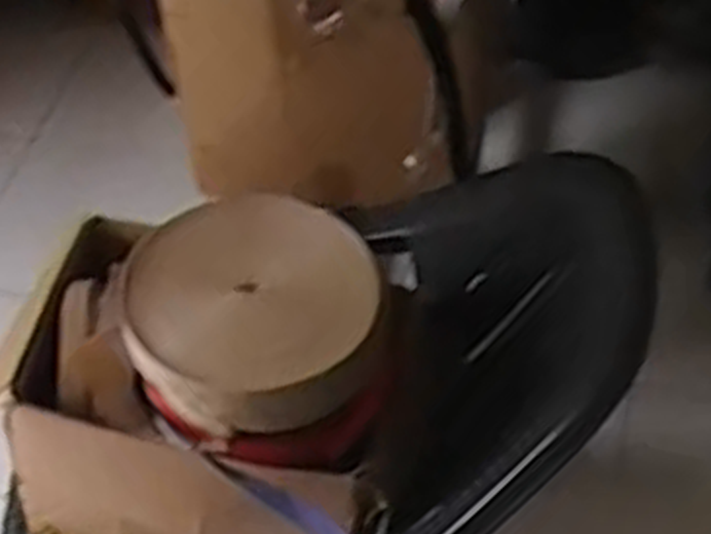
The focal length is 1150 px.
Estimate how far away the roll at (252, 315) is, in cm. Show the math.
Edge pixels: (121, 311), (380, 311)
True span ~ 24.1 cm
Span in the image = 380 - 121 = 259 px
Distance = focal length * true span / span in the image = 1150 * 24.1 / 259 = 107.0 cm
